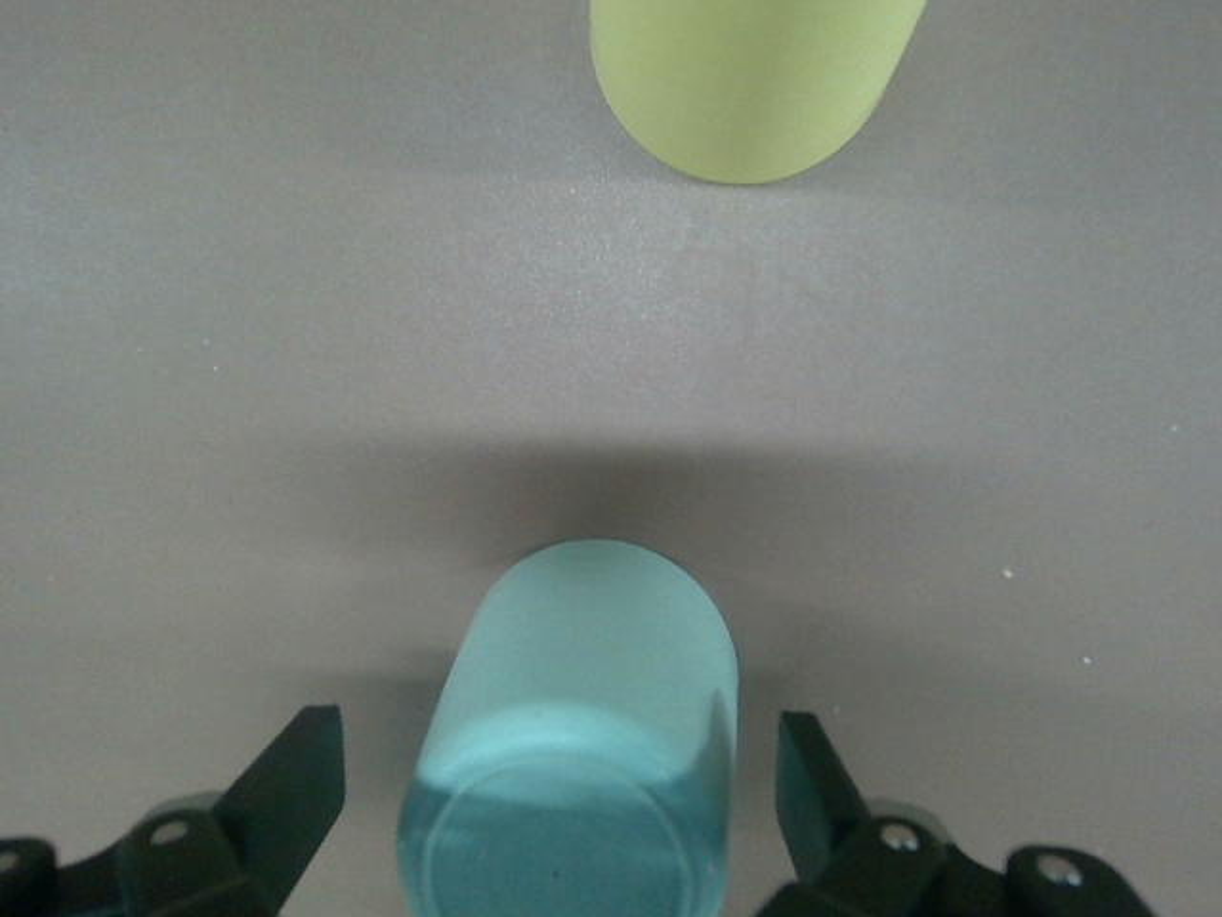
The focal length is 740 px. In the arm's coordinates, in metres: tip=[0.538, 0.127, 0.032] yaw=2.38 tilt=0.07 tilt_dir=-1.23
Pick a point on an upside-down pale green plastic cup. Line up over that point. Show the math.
Upside-down pale green plastic cup: pixel (571, 747)
Where the gripper would land: (567, 730)
Gap right in the picture ≈ 0.007 m
Gap up in the picture ≈ 0.019 m (measured parallel to the ground, though from here the point appears below the landing spot)
Picture right, in the arm's axes = (cos(yaw), sin(yaw)) = (cos(2.38), sin(2.38)) = (-0.724, 0.690)
Picture up, in the arm's axes = (-sin(yaw), cos(yaw)) = (-0.690, -0.724)
Move = gap right * picture right + gap up * picture up = 0.007 * (-0.724, 0.690) + 0.019 * (-0.690, -0.724) = (-0.018, -0.009) m
Goal = tip + move = (0.538, 0.127) + (-0.018, -0.009) = (0.520, 0.118) m
Length of the move = sqrt((-0.018)^2 + (-0.009)^2) = 0.02012 m
Lined up before moving (within 0.02 m)? 0.02012 >= 0.02, so no
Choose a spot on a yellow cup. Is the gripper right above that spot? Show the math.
Yellow cup: pixel (755, 75)
Where the gripper would land: (567, 730)
Gap right in the picture ≈ 0.039 m
Gap up in the picture ≈ 0.134 m
Picture right, in the arm's axes = (cos(yaw), sin(yaw)) = (cos(2.38), sin(2.38)) = (-0.724, 0.690)
Picture up, in the arm's axes = (-sin(yaw), cos(yaw)) = (-0.690, -0.724)
Move = gap right * picture right + gap up * picture up = 0.039 * (-0.724, 0.690) + 0.134 * (-0.690, -0.724) = (-0.121, -0.070) m
Goal = tip + move = (0.538, 0.127) + (-0.121, -0.070) = (0.417, 0.057) m
Length of the move = sqrt((-0.121)^2 + (-0.070)^2) = 0.140 m
Lined up (within 0.02 m)? 0.140 >= 0.02, so no
